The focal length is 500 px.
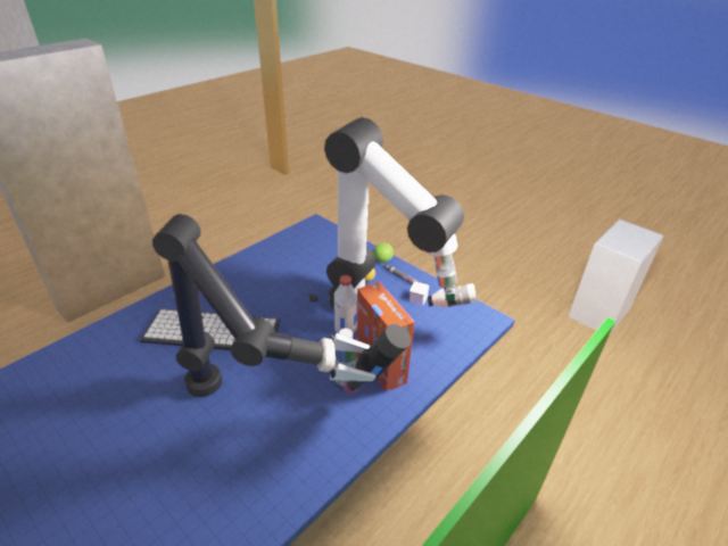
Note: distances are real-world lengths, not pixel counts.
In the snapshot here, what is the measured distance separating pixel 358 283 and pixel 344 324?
12.4 centimetres

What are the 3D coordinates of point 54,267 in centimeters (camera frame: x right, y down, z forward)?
(-142.3, -2.4, 230.2)

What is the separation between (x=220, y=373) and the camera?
1.253m

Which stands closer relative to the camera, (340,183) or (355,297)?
(340,183)

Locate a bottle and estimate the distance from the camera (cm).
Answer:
[380,354], 104.3 cm

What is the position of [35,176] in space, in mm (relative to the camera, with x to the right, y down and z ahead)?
(-1363, -399, 2082)

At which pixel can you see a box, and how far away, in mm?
(372, 323), 1214 mm

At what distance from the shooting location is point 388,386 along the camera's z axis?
1.245m

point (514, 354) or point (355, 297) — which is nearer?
point (355, 297)

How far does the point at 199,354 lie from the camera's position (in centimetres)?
115.3

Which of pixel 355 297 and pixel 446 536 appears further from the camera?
pixel 355 297

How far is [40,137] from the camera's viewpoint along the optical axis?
6.666ft

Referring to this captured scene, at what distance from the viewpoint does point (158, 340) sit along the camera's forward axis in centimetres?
136.4

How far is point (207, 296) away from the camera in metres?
0.975

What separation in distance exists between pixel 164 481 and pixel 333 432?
37.3cm

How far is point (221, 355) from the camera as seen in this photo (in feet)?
4.411

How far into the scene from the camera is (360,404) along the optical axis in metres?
1.226

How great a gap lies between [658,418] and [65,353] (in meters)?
2.201

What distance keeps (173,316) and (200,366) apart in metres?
0.330
